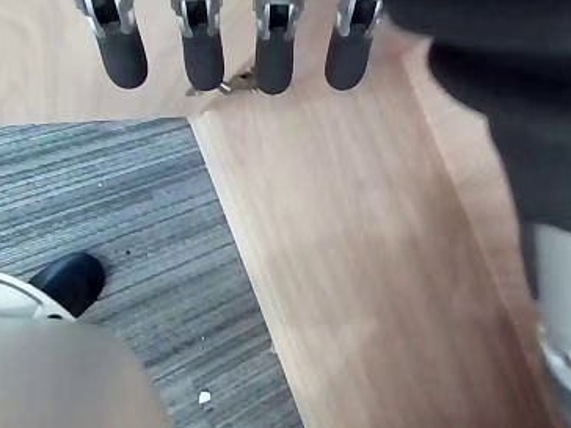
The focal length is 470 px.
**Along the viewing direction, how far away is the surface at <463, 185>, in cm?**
74.0 cm.

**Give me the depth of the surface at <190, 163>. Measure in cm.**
65.3 cm.

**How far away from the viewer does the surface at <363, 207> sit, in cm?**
67.7 cm.

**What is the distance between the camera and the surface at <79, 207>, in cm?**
58.3 cm.

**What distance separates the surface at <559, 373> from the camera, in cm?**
7.0 cm.

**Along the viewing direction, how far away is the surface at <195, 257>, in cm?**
64.0 cm.

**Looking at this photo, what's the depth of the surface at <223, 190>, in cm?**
63.8 cm.

